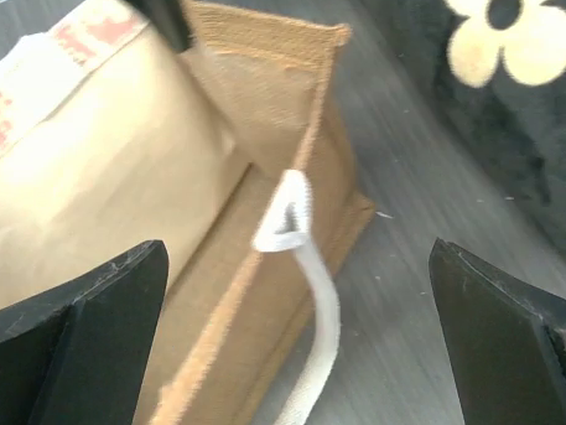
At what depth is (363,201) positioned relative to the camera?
18.02 inches

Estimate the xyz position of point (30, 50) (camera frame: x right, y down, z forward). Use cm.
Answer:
(-13.6, -8.7, 26.2)

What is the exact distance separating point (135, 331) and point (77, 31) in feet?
0.686

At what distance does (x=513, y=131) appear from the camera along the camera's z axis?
12.72 inches

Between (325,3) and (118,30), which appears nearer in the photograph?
(118,30)

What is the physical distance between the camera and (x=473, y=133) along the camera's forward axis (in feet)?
1.218

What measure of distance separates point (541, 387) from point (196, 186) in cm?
33.6

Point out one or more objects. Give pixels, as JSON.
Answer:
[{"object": "cream strap handle", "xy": [327, 324]}]

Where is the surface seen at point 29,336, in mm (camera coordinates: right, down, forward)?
(-40, 20, 80)

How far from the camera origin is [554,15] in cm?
26.3

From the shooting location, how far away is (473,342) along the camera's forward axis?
11.1cm

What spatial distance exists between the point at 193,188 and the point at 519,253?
0.295 metres

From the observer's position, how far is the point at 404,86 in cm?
49.3

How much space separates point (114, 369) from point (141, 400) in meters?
0.358

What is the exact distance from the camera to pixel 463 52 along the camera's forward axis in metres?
0.325

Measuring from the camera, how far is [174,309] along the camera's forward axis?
17.94 inches

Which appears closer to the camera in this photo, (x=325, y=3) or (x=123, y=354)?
(x=123, y=354)

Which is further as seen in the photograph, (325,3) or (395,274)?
(325,3)
